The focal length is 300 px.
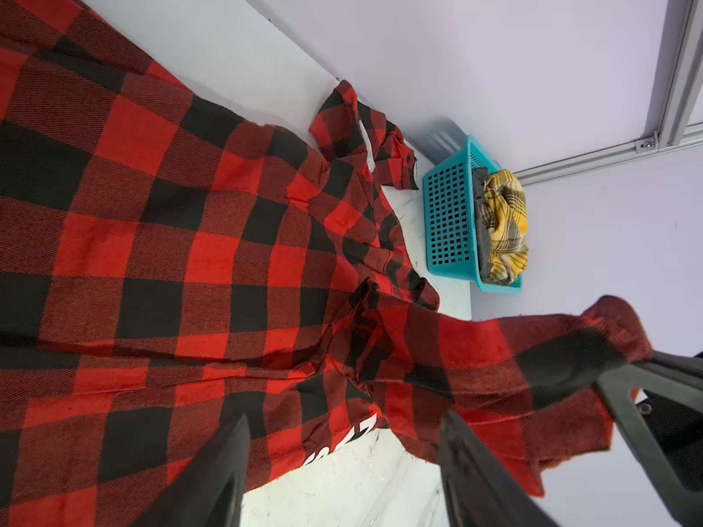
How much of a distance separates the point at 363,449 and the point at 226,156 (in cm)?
37.0

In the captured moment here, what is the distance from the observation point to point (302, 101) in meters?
0.36

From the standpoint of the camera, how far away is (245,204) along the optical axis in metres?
0.26

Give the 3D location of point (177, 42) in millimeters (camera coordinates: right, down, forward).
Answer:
(-152, -180, 254)

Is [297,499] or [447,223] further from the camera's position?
[447,223]

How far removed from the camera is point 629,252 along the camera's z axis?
63.9cm

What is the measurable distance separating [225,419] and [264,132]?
241 millimetres

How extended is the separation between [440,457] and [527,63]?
0.53 m

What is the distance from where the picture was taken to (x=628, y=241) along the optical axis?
64.2cm

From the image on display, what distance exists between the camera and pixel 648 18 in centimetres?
36.6

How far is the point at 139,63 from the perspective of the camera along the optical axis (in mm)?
209

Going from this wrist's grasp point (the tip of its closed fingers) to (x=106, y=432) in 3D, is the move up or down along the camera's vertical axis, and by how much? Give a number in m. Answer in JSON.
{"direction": "down", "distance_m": 0.053}

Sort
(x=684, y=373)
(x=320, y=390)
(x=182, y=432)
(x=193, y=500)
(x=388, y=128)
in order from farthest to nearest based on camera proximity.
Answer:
(x=388, y=128)
(x=320, y=390)
(x=182, y=432)
(x=684, y=373)
(x=193, y=500)

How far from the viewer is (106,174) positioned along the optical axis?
198 millimetres

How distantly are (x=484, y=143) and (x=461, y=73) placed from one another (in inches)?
8.76

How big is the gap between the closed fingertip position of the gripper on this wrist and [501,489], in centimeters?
4.5

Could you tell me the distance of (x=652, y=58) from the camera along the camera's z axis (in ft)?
1.40

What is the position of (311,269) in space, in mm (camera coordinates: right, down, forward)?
(-44, 6, 325)

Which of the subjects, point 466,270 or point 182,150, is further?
point 466,270

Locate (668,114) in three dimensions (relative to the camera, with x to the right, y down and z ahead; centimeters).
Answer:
(55.7, -24.4, 51.6)

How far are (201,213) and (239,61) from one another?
0.554 feet

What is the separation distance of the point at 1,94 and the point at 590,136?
33.15 inches

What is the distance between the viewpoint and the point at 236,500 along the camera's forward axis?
8.4cm

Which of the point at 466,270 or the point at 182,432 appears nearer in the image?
the point at 182,432

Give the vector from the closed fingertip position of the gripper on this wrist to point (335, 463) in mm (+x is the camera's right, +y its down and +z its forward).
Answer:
(-18, 173, 262)

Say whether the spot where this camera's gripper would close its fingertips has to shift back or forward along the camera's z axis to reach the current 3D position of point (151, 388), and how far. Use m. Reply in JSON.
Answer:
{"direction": "forward", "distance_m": 0.119}

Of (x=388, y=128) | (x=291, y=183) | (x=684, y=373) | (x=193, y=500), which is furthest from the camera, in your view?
(x=388, y=128)
